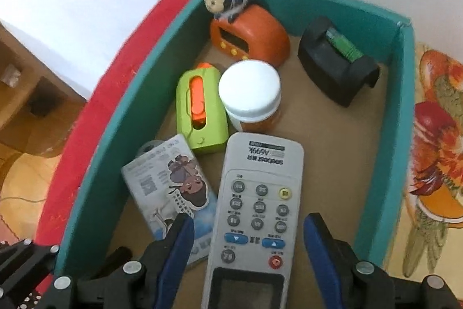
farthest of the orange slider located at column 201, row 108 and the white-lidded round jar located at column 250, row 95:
orange slider
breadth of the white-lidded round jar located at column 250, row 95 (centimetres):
4.0
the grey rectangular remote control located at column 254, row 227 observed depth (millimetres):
156
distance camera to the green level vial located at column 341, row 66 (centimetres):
16.6
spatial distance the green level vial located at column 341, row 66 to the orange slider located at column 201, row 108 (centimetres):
11.0
